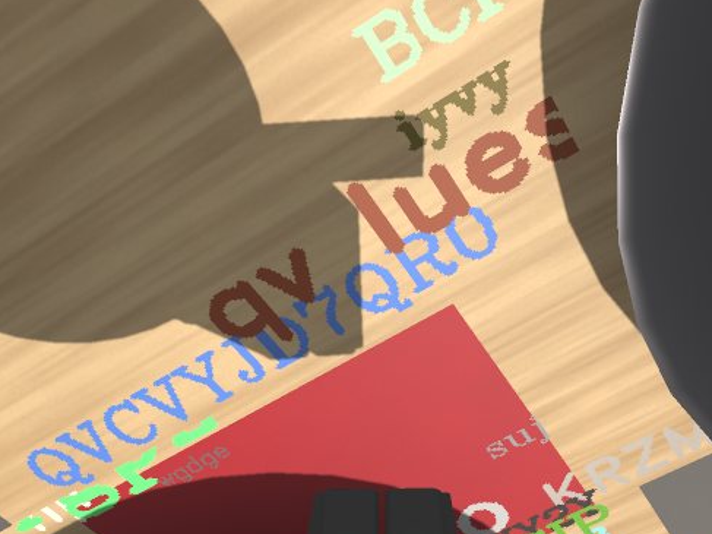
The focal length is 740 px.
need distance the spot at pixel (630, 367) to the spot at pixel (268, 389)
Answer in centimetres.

It's about 8.2 cm.

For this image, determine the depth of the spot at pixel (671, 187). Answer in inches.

Roughly 4.8 in.

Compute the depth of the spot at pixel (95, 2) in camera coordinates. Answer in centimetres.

About 12.1 cm.

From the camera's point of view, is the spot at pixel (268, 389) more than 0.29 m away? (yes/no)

no

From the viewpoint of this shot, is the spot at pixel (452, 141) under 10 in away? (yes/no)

yes

